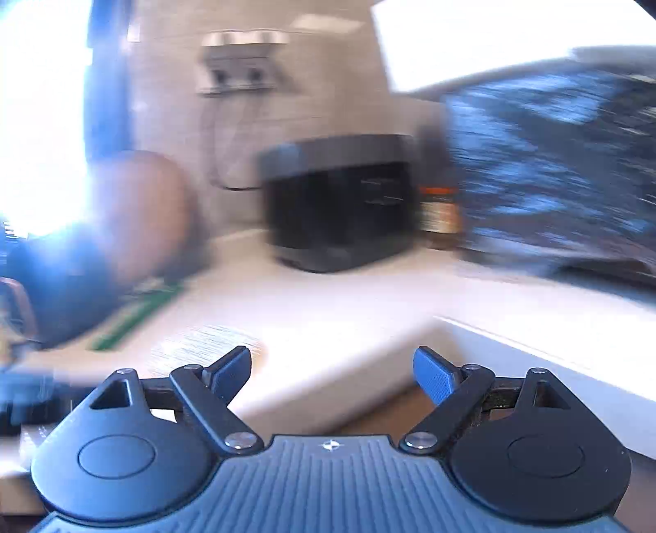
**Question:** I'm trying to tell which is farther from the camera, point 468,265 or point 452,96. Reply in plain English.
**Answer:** point 468,265

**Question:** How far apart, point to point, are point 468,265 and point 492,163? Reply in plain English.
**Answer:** My estimate is 16.3 cm.

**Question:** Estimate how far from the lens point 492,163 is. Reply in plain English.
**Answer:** About 32.6 cm from the camera.

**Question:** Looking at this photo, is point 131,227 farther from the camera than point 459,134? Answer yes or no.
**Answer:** yes

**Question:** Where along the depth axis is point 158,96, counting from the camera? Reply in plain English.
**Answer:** Approximately 58.2 cm.

